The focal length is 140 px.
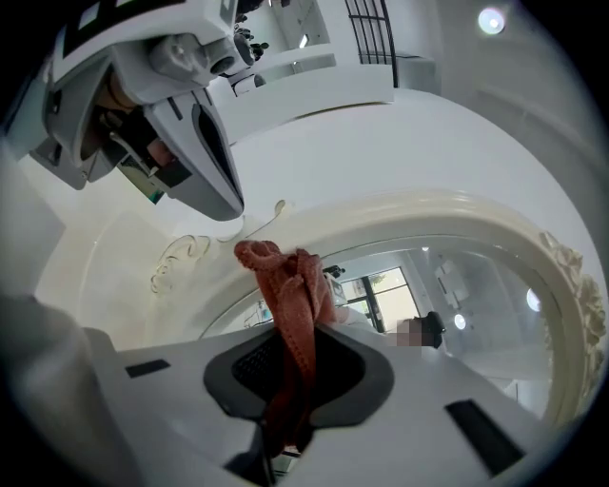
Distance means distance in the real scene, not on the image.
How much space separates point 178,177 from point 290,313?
10.6 cm

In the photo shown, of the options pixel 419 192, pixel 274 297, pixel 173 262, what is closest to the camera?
pixel 274 297

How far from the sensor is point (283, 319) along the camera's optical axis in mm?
86

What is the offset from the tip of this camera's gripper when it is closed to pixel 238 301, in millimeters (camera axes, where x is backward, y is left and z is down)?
(-48, 72, 13)

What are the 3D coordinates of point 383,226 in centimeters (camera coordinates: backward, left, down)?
(-12.9, -7.5, -1.9)

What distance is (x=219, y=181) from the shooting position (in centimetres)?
8.2

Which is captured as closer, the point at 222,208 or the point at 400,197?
the point at 222,208

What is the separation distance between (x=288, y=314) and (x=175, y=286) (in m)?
0.194

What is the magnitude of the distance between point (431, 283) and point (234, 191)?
254.61 inches

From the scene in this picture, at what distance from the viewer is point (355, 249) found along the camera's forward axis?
6.03 inches

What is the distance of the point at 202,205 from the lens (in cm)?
8.8

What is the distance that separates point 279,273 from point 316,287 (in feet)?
0.094

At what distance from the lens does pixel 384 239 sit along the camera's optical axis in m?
0.140

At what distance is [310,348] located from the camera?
0.264 feet

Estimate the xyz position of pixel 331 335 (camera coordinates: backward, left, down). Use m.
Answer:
(-0.077, -0.016, 0.053)

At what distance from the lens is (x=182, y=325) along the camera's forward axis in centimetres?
12.7

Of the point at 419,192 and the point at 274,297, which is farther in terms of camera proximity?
the point at 419,192

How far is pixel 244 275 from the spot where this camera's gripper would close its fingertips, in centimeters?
7.1

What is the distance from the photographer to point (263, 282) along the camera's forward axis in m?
0.100

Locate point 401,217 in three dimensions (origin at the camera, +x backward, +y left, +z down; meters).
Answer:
(-0.122, -0.092, -0.028)

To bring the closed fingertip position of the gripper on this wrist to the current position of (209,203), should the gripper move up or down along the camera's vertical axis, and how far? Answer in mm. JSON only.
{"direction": "up", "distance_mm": 83}

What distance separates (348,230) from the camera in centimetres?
13.3

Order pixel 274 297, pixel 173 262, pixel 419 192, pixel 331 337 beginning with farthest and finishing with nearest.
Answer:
pixel 173 262 > pixel 419 192 > pixel 274 297 > pixel 331 337

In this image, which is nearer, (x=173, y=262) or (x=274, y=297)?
(x=274, y=297)

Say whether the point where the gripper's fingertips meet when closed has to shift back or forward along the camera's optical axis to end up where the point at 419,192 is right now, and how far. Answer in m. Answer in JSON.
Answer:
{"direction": "forward", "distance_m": 0.028}

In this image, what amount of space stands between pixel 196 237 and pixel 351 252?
0.806ft

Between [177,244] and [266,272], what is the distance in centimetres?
24.0
